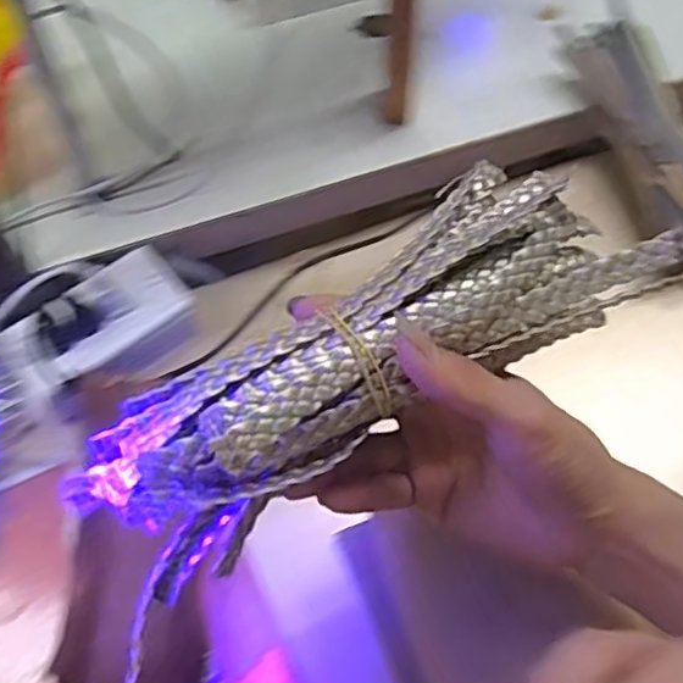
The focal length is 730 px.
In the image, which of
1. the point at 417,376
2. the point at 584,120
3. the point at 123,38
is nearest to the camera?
the point at 417,376

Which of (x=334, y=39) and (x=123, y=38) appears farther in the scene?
(x=334, y=39)

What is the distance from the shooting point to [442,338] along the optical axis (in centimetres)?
26.6

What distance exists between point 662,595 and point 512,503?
6.7cm

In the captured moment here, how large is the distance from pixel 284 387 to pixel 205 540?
66mm

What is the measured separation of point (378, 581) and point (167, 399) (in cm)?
23.8

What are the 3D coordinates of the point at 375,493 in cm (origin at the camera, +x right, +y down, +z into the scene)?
(1.3, 6.0, 29.0)

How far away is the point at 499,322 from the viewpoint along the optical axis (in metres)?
0.28

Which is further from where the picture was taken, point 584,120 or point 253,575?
point 584,120

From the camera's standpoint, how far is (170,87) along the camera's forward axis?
0.54 m

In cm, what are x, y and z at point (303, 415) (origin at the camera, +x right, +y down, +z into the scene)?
(-1.3, 2.4, 24.3)

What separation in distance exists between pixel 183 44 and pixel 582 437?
546 mm

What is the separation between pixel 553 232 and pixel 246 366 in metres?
0.13

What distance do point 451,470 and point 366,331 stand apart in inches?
3.19

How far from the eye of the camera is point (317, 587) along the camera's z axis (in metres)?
0.45

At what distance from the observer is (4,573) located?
17.74 inches

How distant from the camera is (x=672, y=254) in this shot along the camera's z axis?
0.905 feet

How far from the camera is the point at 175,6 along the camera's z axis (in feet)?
2.28

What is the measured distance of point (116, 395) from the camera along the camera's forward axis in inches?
18.70

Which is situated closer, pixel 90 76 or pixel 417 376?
pixel 417 376

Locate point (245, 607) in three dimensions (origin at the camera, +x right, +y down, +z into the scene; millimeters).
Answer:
(-59, 163, 453)

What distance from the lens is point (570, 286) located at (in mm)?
280

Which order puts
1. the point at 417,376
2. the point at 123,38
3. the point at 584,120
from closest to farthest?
the point at 417,376
the point at 123,38
the point at 584,120
